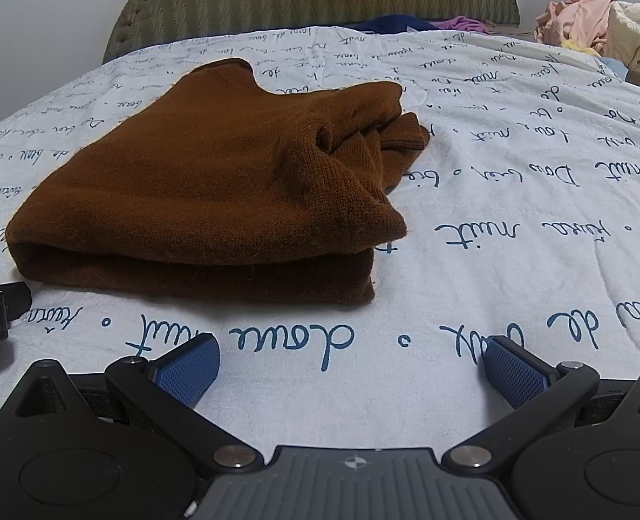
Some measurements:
Q: Estimate the distance between the camera and pixel (503, 206). (in millimetres) Answer in JSON.
A: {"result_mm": 196}
Q: Which of these is closer to the viewer: pixel (166, 445) or pixel (306, 237)? Answer in JSON.
A: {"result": "pixel (166, 445)"}
Q: Can you estimate how far pixel (306, 237) is from pixel (215, 7)? (in millimetres) Answer in JSON.
A: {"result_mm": 1288}
Q: Relative to the camera, is pixel (215, 7) nearer than pixel (417, 171)? Answer in JSON.
A: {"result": false}
